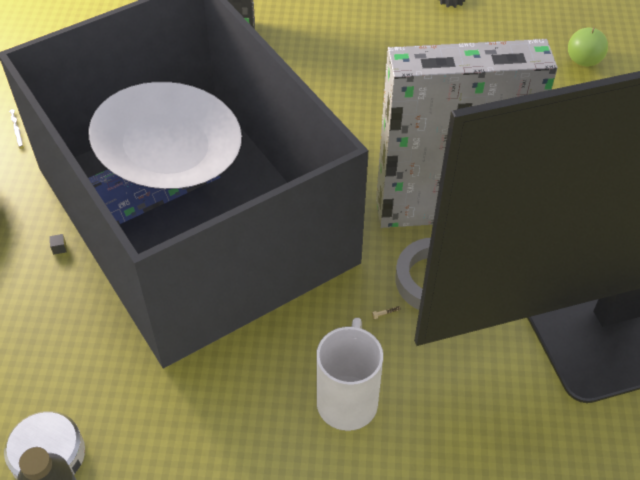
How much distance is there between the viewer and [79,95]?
1255mm

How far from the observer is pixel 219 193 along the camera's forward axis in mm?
1285

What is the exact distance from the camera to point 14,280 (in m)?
1.194

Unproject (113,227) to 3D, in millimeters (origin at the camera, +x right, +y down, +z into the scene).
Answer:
(-223, -14, 967)

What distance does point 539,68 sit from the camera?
1.041m

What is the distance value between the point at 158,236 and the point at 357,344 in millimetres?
355

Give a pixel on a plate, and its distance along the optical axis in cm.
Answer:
(165, 135), 119.0 cm

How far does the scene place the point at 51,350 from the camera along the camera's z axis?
112.7cm

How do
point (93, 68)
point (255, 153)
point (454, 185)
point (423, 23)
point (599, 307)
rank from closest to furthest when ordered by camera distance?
point (454, 185), point (599, 307), point (93, 68), point (255, 153), point (423, 23)

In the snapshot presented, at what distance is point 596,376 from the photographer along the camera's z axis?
109.4 centimetres

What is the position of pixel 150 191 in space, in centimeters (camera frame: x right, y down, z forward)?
(-22.4, -6.4, 118.3)

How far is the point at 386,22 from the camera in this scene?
1.529 metres

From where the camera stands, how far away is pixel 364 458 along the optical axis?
1.038 meters

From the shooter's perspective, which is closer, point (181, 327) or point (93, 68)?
point (181, 327)

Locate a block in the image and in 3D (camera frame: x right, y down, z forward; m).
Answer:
(58, 244), at (-0.353, 0.006, 1.208)

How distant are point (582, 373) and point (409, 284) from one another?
240mm

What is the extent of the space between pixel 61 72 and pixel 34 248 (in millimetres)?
243

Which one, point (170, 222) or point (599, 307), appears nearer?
point (599, 307)

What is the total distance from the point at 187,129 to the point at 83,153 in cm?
21.8
